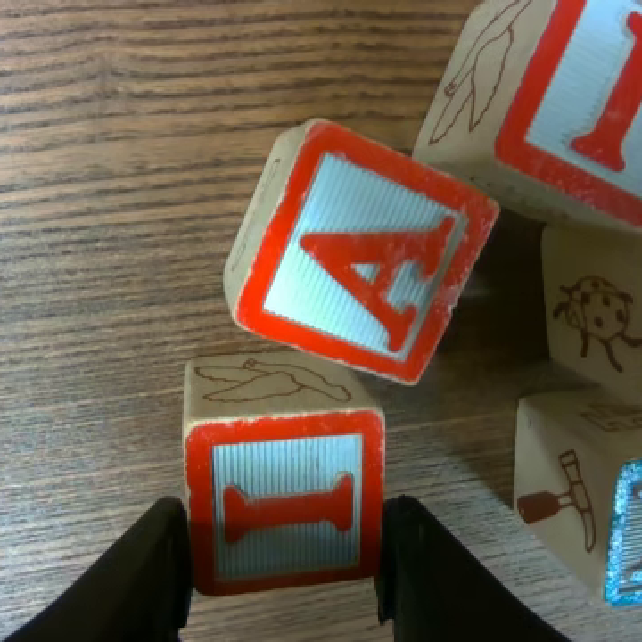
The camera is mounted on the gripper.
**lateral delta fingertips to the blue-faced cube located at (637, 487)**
right 5.9 centimeters

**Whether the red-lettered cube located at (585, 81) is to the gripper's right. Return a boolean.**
true

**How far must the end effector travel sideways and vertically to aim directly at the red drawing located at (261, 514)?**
left 0.4 centimeters, up 0.7 centimeters

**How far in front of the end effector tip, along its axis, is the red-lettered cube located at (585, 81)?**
roughly 1.3 centimeters

